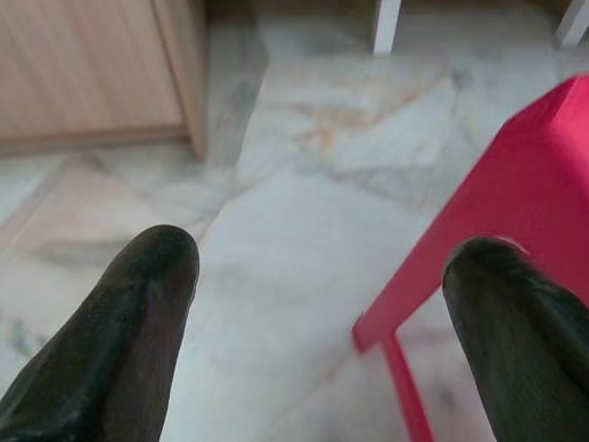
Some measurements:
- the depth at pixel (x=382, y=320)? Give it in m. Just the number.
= 0.529
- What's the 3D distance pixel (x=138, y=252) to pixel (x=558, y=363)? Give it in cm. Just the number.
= 7.3
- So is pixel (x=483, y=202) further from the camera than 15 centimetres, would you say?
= Yes.
